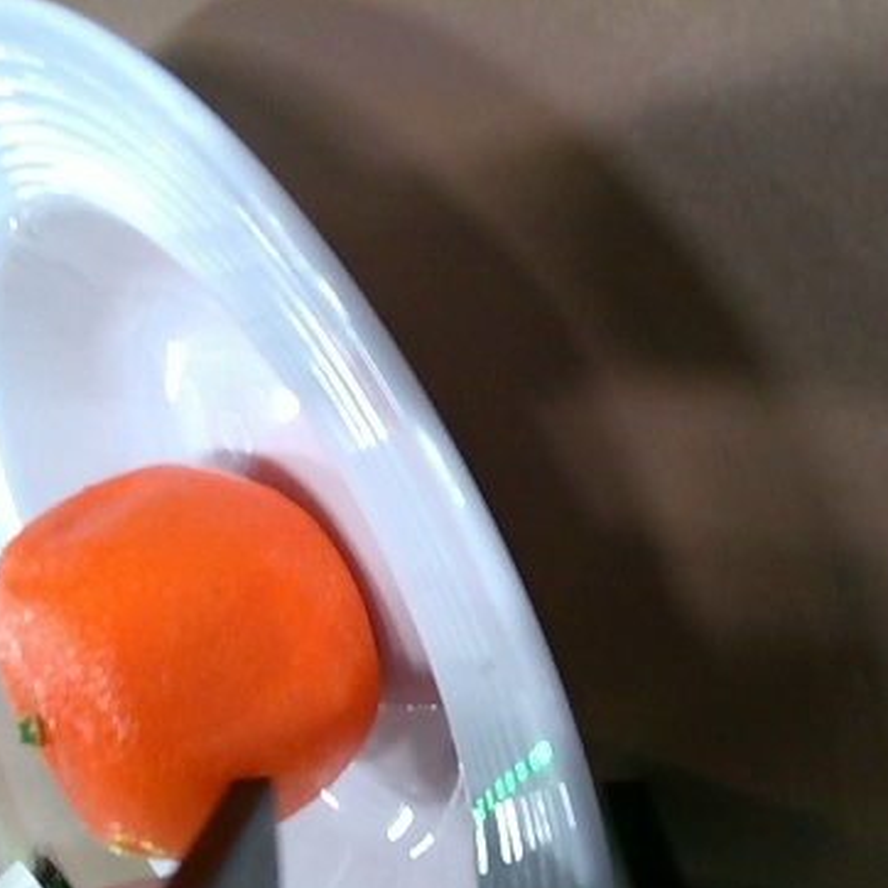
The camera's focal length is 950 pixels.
Considering the gripper fingers open to 3cm, is the small orange located at (187, 646) narrow enough to fit between them? Answer yes or no.
no

Give the horizontal direction the plate located at (121, 298) has to move in to be centred in the image.
right

Along the camera's axes, how far is it from the small orange located at (187, 646) to the plate located at (121, 298) in each of left/right, up/down and forward/back?
2.6cm left, 6.0cm up, 3.9cm forward

